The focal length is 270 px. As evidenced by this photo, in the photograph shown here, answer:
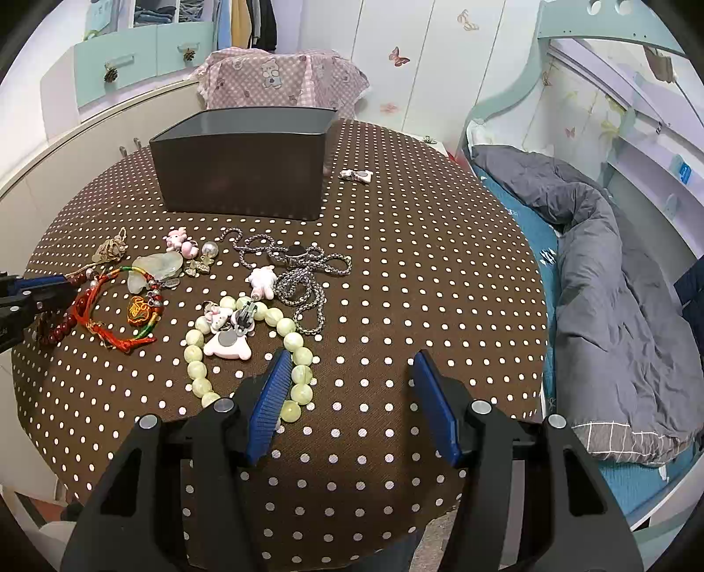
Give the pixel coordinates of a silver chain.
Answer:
(303, 273)

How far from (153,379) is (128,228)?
15.1 centimetres

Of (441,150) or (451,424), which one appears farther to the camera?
(441,150)

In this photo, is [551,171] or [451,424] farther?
[551,171]

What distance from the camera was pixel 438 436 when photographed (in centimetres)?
7.0

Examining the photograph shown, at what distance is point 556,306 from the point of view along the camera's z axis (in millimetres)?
562

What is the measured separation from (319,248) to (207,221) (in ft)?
0.31

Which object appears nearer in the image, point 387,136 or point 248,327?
point 248,327

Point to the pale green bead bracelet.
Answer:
(293, 342)

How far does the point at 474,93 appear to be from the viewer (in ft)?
3.89

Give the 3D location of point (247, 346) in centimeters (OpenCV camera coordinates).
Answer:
(-4.9, 2.8, 12.0)

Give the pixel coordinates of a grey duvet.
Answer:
[616, 281]

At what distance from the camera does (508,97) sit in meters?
1.12

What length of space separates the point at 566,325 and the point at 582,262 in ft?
0.61

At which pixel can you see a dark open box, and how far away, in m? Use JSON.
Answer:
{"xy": [242, 163], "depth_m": 0.161}

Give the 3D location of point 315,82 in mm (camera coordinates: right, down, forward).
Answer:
(-133, -756, 795)

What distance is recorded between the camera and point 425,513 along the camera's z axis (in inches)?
3.19

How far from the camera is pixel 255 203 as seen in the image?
187mm

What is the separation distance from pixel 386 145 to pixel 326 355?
0.32m

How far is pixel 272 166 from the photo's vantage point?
0.538 ft

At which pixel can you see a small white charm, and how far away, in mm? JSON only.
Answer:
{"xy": [358, 176], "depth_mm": 247}

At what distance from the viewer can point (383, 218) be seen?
212mm
